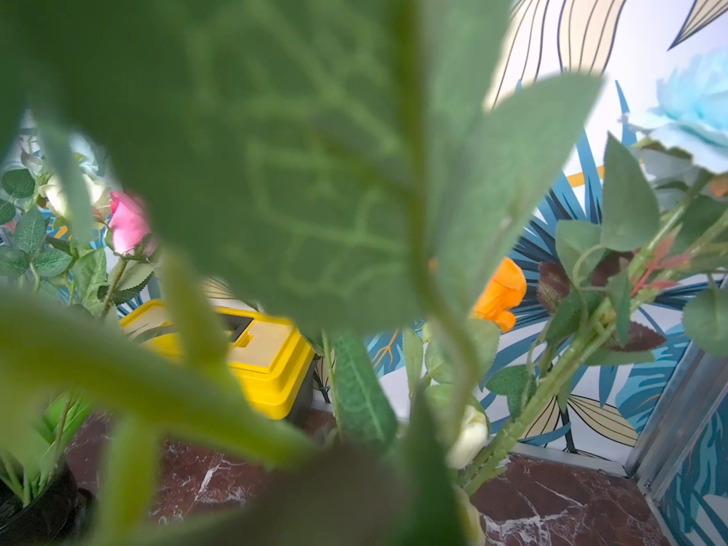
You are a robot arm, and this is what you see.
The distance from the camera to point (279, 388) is 421 millimeters.
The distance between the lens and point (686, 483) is 492 millimeters.
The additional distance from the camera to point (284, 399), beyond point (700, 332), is 207 millimeters.
